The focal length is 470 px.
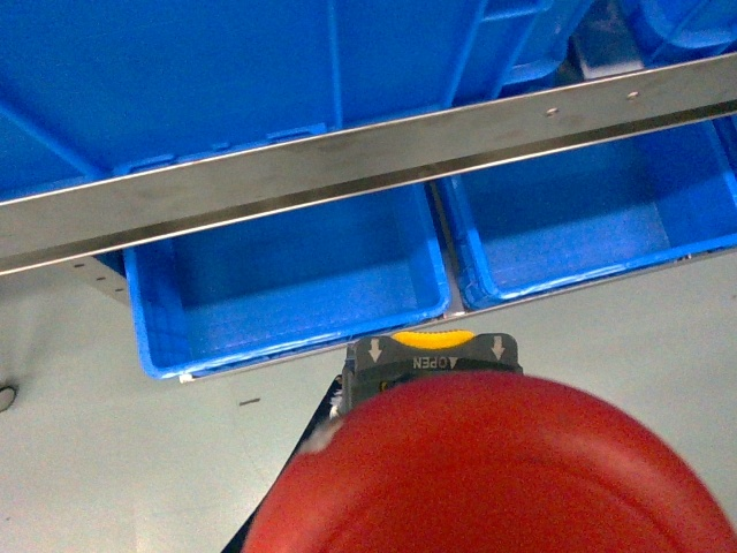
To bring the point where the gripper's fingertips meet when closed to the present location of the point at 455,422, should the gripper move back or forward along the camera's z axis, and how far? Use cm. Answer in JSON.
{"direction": "back", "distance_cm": 3.0}

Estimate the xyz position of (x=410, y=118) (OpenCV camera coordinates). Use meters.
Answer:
(0.018, -0.097, 0.261)

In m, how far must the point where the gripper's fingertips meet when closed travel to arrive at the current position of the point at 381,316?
0.681

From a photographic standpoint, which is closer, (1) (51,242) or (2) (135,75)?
(2) (135,75)

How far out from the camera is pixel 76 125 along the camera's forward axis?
207mm

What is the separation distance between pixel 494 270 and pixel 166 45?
0.687 m

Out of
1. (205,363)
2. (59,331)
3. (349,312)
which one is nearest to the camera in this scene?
(205,363)

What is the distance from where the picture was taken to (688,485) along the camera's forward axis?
0.221 ft

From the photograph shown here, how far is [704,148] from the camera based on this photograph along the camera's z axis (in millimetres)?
722

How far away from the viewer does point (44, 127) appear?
0.202 m

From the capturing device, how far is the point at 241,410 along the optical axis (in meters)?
0.908

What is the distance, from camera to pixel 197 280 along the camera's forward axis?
779mm

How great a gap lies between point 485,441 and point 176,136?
225 millimetres

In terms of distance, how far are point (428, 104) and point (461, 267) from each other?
468 mm

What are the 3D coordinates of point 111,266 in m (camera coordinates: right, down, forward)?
(-0.338, -0.030, 0.587)

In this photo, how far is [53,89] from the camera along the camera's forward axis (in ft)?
0.601

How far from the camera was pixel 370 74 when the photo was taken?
8.69 inches

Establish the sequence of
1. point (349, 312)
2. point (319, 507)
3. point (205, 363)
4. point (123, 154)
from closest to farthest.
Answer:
point (319, 507) < point (123, 154) < point (205, 363) < point (349, 312)

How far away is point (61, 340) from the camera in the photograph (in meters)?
0.947

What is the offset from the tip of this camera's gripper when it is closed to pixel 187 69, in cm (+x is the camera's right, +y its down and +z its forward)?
(-8.7, -11.4, 9.0)

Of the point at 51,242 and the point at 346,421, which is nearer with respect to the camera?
the point at 346,421

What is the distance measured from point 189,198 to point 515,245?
63.8 centimetres

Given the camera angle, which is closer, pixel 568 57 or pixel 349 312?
pixel 568 57

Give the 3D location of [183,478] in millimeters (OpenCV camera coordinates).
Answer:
(-366, 355, 874)

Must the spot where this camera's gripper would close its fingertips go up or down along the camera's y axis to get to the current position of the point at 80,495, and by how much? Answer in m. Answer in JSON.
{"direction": "down", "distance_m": 0.365}

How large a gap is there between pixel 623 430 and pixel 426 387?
0.030 metres

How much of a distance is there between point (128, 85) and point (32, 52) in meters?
0.032
